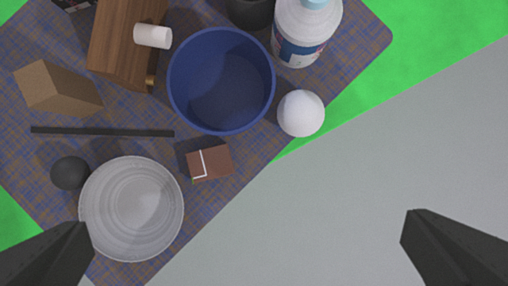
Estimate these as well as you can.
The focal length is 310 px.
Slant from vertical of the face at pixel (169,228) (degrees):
43
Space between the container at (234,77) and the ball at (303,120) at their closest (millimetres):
10
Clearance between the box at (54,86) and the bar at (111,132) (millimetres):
13
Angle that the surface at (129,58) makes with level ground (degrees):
90
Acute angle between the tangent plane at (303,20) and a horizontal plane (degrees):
53
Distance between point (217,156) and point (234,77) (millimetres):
105
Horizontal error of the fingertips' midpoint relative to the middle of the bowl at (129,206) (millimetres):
148
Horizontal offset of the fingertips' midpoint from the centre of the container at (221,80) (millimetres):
109
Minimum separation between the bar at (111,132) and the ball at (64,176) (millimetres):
30
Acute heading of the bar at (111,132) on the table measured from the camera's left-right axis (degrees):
2
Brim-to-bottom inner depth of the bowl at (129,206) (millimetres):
33
